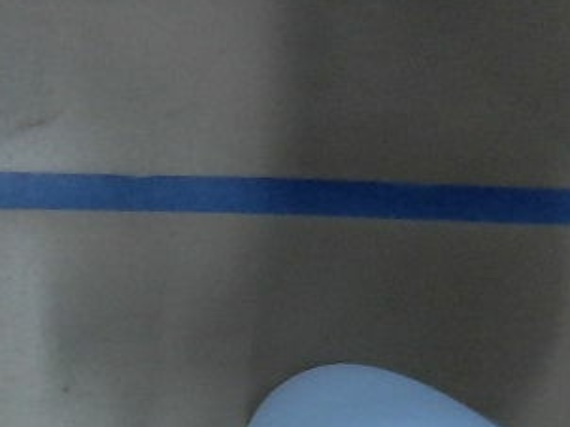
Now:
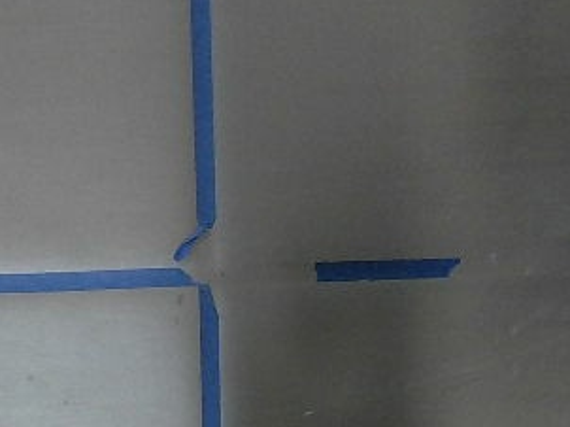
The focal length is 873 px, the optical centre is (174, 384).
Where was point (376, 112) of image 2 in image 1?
out of view
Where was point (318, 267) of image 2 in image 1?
out of view
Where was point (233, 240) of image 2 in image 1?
out of view
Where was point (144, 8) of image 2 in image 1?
out of view
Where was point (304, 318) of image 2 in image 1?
out of view
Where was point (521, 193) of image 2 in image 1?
out of view
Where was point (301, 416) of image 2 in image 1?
out of view
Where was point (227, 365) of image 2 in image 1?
out of view
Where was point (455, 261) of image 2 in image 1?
out of view
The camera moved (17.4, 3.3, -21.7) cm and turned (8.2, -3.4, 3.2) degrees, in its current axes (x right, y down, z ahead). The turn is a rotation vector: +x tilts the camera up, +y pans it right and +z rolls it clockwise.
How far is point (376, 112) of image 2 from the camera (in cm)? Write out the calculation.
Same point in image 1: out of view, so can't triangulate
Depth: about 44.1 cm
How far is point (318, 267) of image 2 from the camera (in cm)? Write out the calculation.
Same point in image 1: out of view, so can't triangulate
Depth: about 45.4 cm
